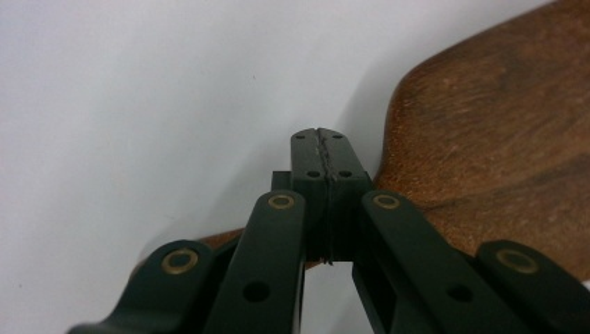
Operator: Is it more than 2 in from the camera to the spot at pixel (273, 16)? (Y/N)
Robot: Y.
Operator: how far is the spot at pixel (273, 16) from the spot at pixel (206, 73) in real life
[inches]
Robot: The distance is about 1.5 in.
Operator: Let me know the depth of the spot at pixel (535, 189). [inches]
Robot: It's roughly 4.4 in from the lens.
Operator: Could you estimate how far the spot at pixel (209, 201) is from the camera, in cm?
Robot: Maybe 12.9 cm.
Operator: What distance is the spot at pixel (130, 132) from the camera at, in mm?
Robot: Somewhere near 130 mm.
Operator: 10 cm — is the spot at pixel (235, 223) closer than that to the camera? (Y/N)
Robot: N.
